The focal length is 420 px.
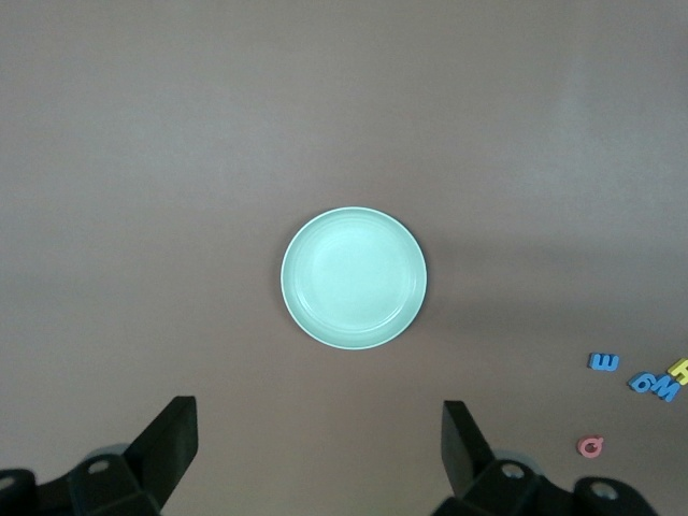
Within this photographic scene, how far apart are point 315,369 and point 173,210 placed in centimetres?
30.7

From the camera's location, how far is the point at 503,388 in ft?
2.04

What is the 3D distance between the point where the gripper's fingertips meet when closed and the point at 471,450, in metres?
0.07

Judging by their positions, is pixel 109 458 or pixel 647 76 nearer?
pixel 109 458

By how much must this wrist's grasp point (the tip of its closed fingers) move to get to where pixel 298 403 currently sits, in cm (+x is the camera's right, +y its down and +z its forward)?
(-6.4, 15.1, 46.6)

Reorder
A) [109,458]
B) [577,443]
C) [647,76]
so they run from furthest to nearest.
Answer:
[577,443], [647,76], [109,458]

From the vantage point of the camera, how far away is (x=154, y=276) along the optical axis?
1.967 ft

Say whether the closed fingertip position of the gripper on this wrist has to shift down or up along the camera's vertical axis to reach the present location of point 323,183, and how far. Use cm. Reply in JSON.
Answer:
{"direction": "up", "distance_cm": 17.2}

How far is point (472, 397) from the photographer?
0.63 meters

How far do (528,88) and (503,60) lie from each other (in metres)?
0.05

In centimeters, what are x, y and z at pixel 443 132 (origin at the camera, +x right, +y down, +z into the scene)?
(13.0, -17.6, 56.4)

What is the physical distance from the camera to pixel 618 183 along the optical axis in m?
0.57

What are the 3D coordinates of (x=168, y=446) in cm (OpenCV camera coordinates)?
(-5.4, 5.6, 12.5)

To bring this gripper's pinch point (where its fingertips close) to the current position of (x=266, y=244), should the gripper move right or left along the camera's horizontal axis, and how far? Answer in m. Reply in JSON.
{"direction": "left", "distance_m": 0.105}

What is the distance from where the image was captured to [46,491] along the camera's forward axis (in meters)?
0.10

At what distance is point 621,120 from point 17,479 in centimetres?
68.9

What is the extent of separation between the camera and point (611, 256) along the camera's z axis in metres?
0.59

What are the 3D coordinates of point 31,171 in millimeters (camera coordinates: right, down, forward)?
(-440, -127, 576)

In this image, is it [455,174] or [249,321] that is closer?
[455,174]

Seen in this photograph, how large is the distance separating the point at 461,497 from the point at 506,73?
1.910 ft

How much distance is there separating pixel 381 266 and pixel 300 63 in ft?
0.96

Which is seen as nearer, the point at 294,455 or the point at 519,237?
the point at 519,237

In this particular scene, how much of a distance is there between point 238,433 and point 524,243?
1.680 ft

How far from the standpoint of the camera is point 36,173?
576 millimetres

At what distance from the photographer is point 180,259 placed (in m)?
0.59

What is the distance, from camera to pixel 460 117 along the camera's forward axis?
1.839 feet

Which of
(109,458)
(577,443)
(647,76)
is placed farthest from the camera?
(577,443)
